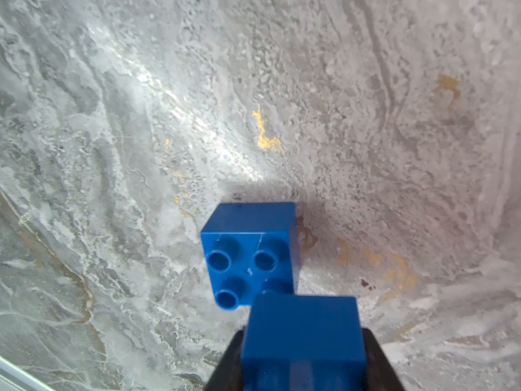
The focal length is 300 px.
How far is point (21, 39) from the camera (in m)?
0.106
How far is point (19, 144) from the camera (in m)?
0.123
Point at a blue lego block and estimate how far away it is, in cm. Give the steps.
Position in the image: (303, 353)
Edges: (242, 369), (364, 372)
Size in the image = √((364 − 242)² + (372 − 369)²) = 122 px
Actual size ≈ 2.8 cm
Distance = focal length × actual size / size in the image = 300 × 2.8 / 122 = 6.9 cm
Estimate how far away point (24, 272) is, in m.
0.150
